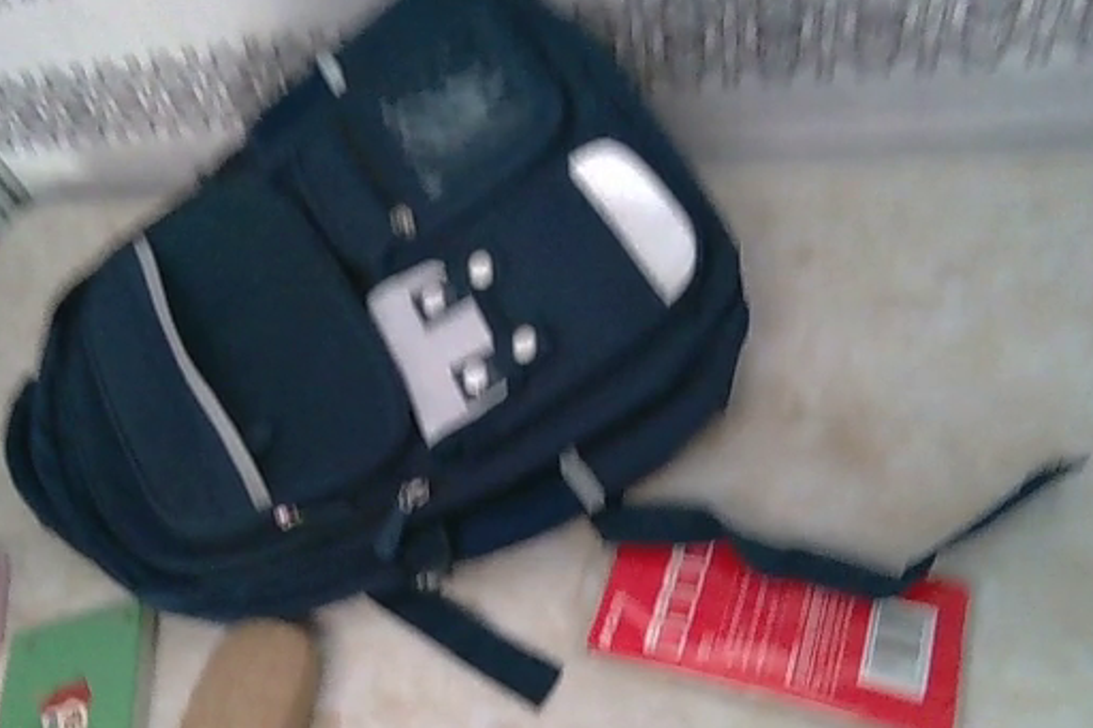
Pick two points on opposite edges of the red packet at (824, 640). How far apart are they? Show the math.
Actual size ≈ 16.1 cm
Edge pixels: (601, 603), (961, 663)
Size in pixels = √((961 − 601)² + (663 − 603)²) = 365 px
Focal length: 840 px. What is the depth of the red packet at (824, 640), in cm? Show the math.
Depth = focal length × actual size ÷ size in pixels = 840 × 16.1 ÷ 365 = 37.1 cm
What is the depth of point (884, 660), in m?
0.370
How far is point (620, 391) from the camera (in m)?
0.451
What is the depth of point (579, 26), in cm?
52.6
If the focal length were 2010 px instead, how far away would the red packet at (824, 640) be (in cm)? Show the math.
Depth = focal length × actual size ÷ size in pixels = 2010 × 16.1 ÷ 365 = 88.7 cm
